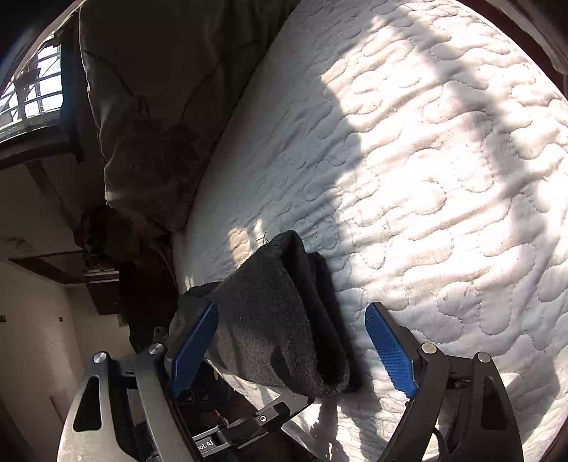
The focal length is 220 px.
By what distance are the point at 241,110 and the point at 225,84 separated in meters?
0.045

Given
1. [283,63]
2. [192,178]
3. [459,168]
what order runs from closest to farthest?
[459,168] → [283,63] → [192,178]

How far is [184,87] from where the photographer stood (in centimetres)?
20.4

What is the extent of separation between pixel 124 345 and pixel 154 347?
489.7 cm

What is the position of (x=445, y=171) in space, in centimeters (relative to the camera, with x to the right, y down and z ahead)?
(7.1, -3.3, 7.7)

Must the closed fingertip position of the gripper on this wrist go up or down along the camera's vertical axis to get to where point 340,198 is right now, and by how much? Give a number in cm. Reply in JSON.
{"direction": "up", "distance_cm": 6.4}

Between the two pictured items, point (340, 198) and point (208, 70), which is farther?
point (208, 70)

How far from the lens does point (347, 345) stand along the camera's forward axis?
134 millimetres

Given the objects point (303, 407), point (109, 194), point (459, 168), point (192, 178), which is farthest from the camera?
point (109, 194)

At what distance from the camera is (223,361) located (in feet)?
0.744

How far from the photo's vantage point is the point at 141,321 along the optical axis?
880 mm

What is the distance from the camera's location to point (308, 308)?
4.76 inches

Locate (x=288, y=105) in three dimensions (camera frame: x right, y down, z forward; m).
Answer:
(-0.001, -0.118, 0.159)

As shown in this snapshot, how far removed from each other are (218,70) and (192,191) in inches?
10.84

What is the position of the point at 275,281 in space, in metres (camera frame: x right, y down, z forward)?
(-0.008, 0.022, 0.124)

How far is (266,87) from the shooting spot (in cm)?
18.7

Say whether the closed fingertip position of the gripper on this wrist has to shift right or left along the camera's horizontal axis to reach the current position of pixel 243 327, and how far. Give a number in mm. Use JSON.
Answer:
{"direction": "left", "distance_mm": 38}

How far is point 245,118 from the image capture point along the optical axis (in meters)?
0.229

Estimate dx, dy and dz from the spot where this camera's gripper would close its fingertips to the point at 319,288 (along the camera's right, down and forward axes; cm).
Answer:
(2.0, -0.5, 2.2)

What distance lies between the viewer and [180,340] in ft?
0.242

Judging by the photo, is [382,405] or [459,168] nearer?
[459,168]

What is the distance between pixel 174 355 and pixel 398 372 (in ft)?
0.288

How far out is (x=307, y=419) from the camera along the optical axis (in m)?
0.185

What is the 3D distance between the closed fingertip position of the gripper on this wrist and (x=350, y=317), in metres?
0.039

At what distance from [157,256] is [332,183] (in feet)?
4.317

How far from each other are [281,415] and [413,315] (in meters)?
0.118

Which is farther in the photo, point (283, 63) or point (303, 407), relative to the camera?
point (283, 63)
